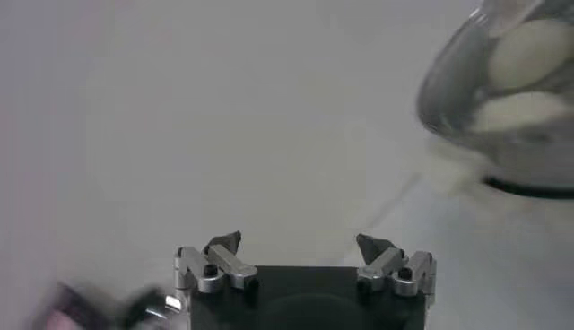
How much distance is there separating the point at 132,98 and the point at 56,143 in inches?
7.15

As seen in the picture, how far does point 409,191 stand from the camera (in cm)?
58.7

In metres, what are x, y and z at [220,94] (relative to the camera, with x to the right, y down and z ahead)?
(-0.130, -0.136, 0.563)

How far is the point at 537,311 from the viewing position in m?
0.298

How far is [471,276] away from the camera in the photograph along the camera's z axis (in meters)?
0.374

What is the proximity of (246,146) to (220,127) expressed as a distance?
0.063m

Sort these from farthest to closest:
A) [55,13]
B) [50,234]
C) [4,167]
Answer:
[50,234] > [4,167] > [55,13]

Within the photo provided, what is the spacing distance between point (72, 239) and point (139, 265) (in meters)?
0.155

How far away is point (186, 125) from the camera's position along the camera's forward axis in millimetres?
579

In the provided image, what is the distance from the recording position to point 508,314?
316 millimetres

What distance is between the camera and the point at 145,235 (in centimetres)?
65.1

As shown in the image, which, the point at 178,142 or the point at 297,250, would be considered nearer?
the point at 178,142

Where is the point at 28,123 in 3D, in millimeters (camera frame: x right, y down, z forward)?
(-498, -82, 559)

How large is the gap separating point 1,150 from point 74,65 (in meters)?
0.230

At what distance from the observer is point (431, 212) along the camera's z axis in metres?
0.503

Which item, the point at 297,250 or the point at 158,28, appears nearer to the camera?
the point at 158,28

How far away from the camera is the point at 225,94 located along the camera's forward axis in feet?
1.848

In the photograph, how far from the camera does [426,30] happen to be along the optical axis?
1.748 ft

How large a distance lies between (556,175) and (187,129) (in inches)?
21.46

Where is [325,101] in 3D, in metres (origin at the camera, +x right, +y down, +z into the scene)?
(0.071, -0.125, 0.573)

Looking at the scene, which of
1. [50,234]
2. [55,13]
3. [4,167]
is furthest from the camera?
[50,234]

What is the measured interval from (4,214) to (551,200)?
892mm

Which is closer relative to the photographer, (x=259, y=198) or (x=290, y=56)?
(x=290, y=56)
